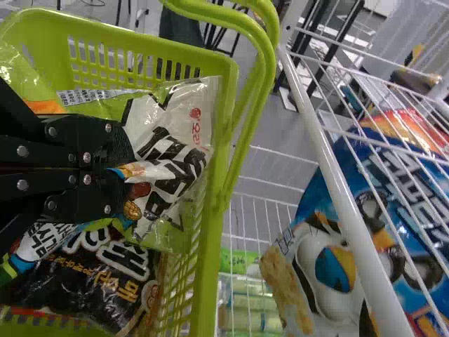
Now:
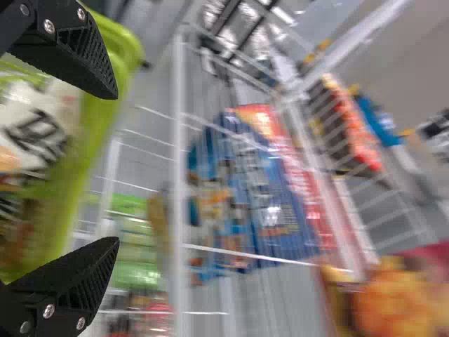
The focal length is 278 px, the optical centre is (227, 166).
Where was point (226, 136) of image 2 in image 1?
[360, 159]
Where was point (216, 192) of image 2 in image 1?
hidden
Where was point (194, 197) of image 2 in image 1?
[328, 248]
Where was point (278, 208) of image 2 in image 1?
out of view
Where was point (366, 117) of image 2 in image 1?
out of view
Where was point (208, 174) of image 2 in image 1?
hidden
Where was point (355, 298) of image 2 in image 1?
out of view
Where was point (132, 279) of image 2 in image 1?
out of view
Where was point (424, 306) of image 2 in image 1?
out of view
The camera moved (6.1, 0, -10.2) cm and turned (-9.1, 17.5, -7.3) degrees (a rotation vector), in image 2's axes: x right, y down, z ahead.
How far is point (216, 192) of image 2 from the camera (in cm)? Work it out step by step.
In image 1: hidden, so can't triangulate
Estimated depth ~ 45.2 cm
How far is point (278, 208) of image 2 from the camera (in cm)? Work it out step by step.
In image 1: out of view, so can't triangulate
Estimated depth ~ 40.3 cm
